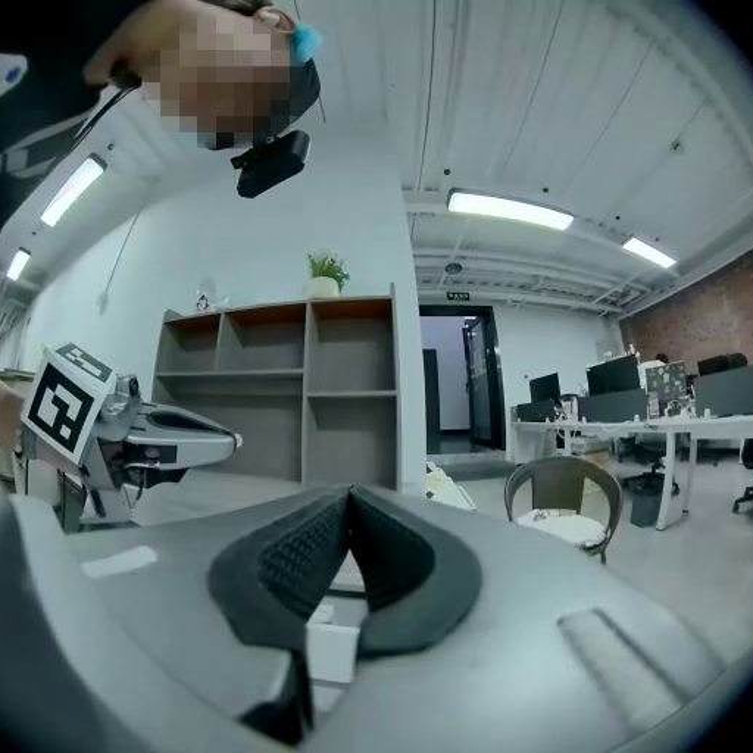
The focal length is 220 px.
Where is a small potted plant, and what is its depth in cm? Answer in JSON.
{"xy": [328, 278], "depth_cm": 66.4}
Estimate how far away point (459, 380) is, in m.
3.785
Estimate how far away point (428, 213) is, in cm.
186.7
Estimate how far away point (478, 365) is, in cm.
350.2
